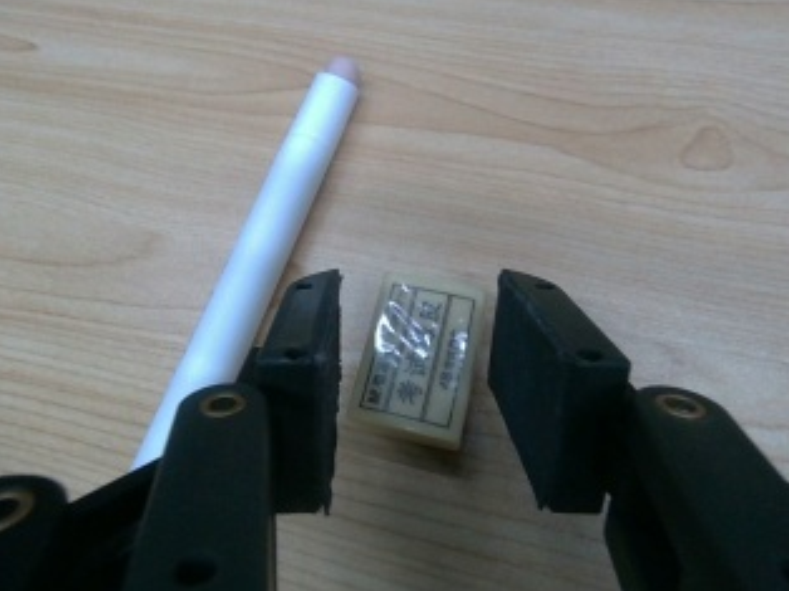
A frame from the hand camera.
Question: What's the grasp width for the small eraser? (Unit: inches)
Answer: 0.8

Question: Compute the real length of the small eraser. (Unit: inches)
Answer: 1.3

Question: Please tell me the depth of the white pen as seen from the camera. (Unit: inches)
Answer: 4.6

